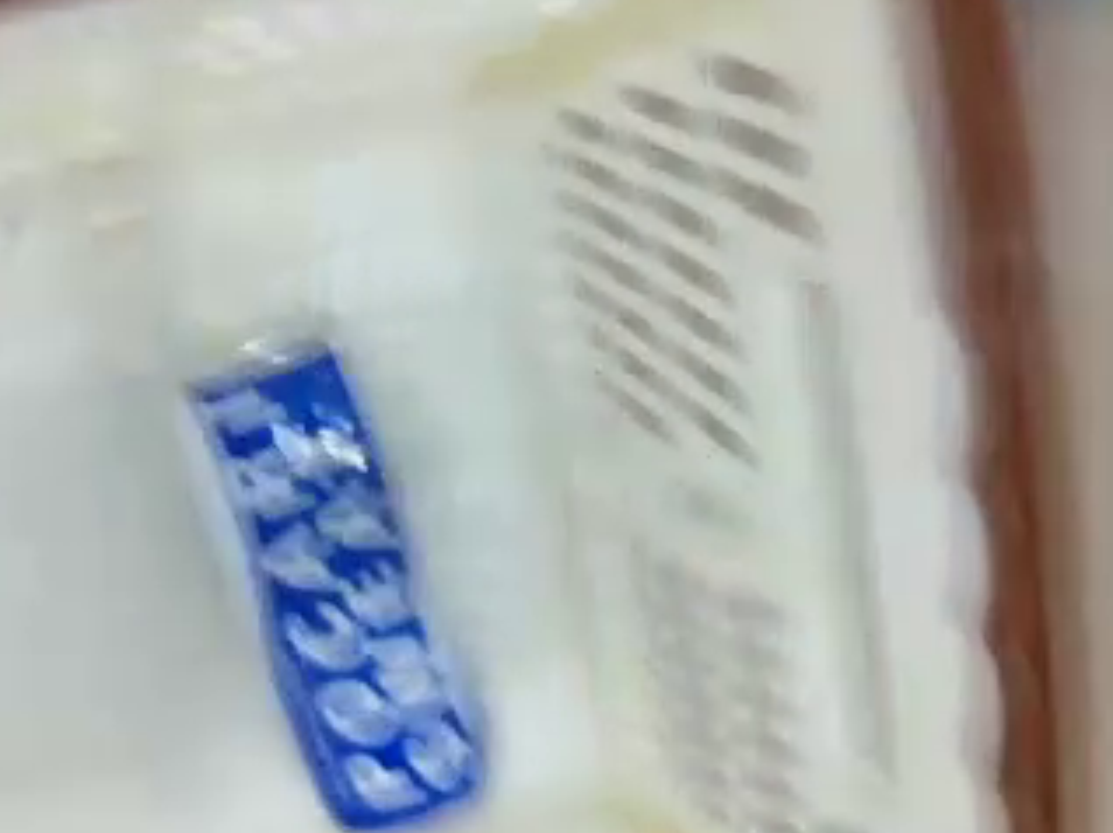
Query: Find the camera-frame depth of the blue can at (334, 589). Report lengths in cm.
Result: Roughly 28.9cm.
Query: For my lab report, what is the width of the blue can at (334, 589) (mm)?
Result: roughly 37mm
